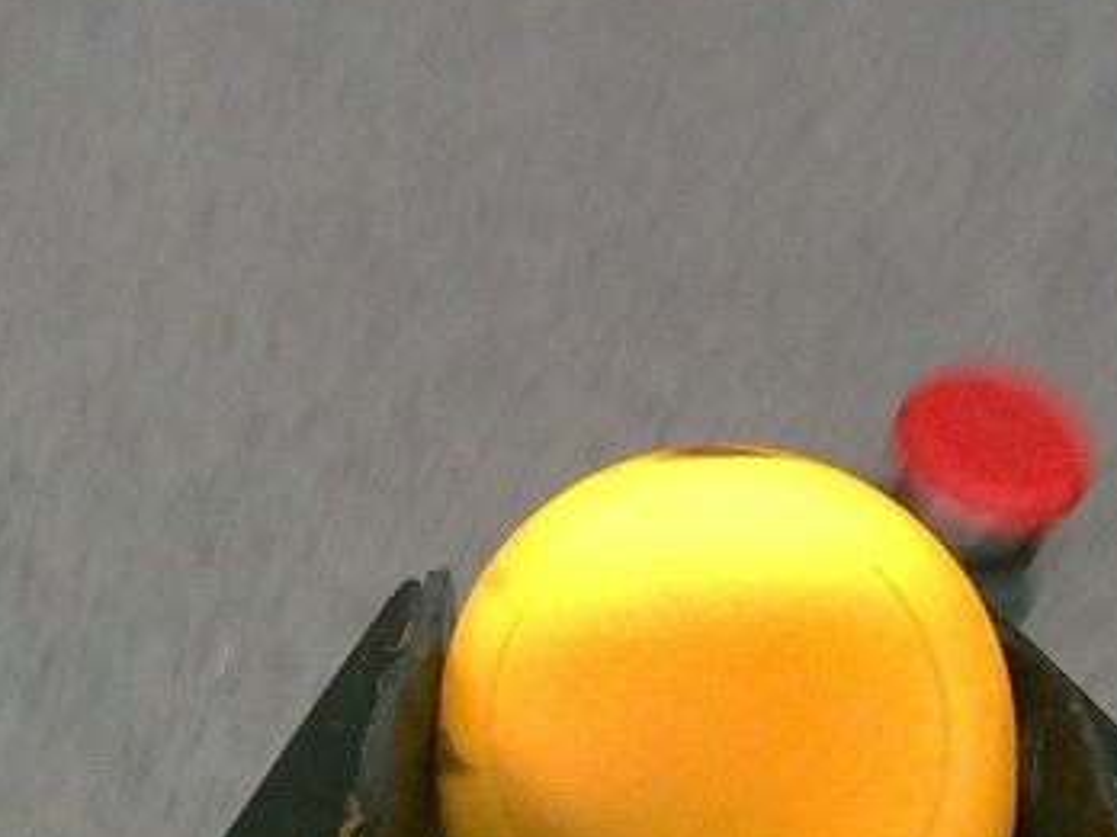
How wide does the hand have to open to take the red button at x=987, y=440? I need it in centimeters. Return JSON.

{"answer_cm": 3.6}

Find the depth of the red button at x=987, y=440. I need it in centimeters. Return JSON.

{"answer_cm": 24.1}

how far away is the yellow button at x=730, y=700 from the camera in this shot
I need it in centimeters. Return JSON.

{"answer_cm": 7.9}

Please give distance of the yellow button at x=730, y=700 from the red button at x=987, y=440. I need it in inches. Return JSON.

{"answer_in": 7.0}

